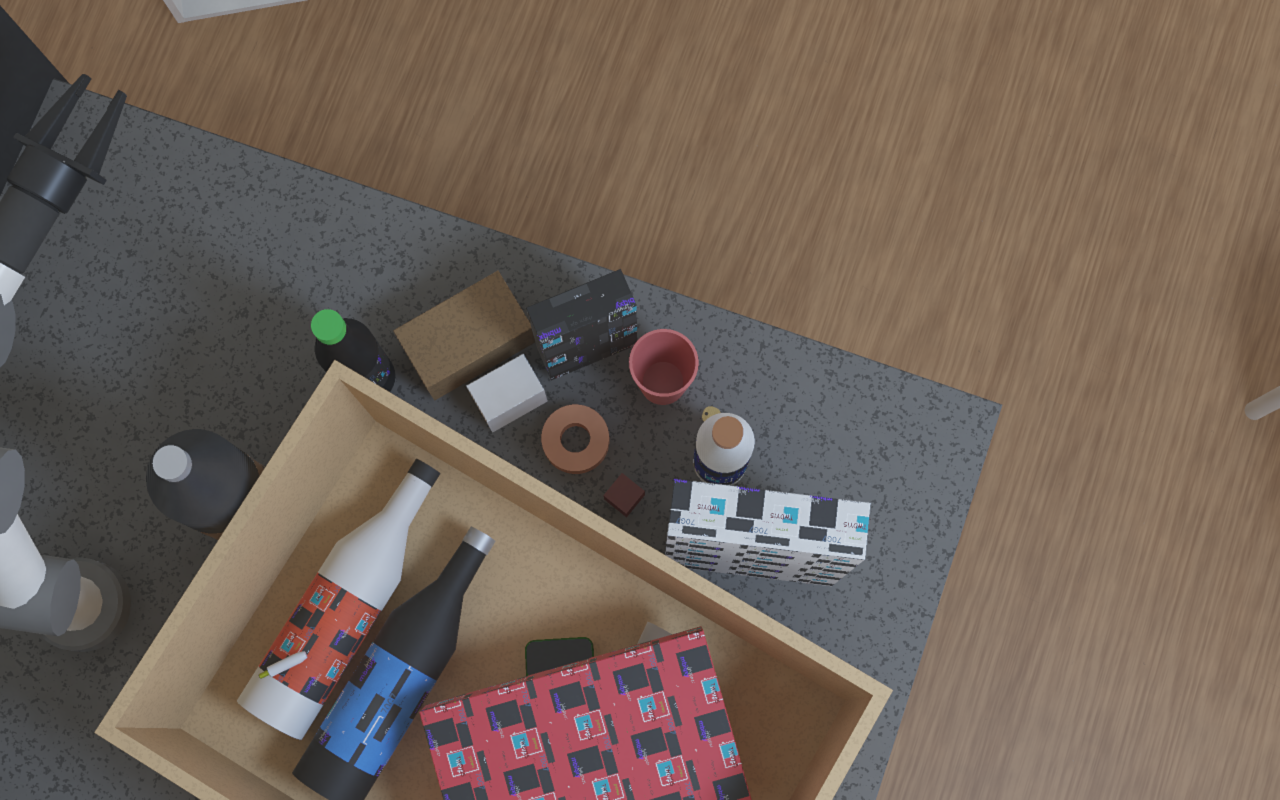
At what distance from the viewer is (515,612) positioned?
5.700ft

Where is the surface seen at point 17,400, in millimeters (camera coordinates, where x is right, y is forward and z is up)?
(-668, 1787, -1)

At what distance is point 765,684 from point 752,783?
10.1 cm

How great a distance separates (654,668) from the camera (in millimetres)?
1600

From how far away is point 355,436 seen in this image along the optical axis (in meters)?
1.734

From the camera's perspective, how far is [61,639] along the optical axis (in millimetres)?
1702

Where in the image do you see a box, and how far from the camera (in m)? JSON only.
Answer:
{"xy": [507, 393], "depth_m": 1.723}

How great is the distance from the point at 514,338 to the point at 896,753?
1031mm

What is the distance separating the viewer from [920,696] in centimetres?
244.0

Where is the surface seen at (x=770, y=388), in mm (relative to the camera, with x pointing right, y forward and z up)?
(140, 1786, 12)

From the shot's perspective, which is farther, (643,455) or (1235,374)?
(1235,374)

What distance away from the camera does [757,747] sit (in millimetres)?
1709

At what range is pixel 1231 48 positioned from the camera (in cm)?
263.7

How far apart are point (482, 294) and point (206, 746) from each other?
21.34 inches

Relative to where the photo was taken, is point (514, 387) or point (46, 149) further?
point (514, 387)

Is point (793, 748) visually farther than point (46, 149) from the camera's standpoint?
Yes

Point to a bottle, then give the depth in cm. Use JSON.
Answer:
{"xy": [200, 480], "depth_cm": 149.0}

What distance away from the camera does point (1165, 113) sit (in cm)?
261.6

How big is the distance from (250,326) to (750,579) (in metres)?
0.603
